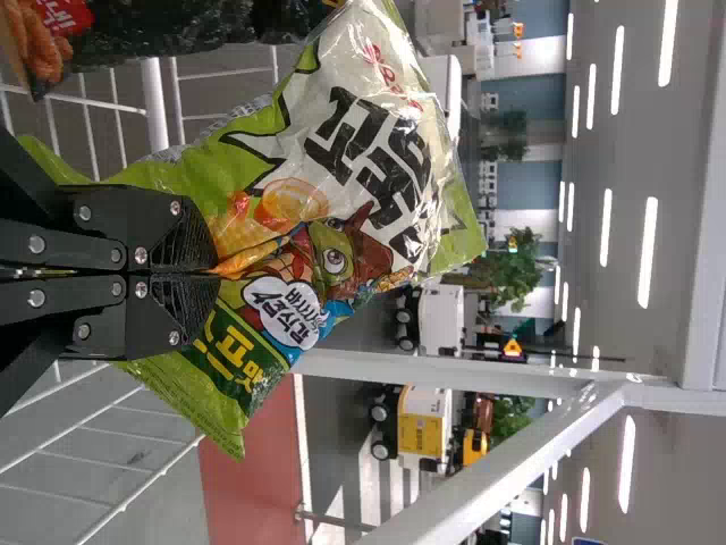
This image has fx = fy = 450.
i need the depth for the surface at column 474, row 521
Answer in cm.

Approx. 16.1 centimetres.

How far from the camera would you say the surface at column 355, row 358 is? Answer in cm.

Approx. 31.2 centimetres.

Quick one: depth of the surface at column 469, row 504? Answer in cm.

Approx. 16.1 centimetres.

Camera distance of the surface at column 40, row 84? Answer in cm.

Approx. 23.0 centimetres.

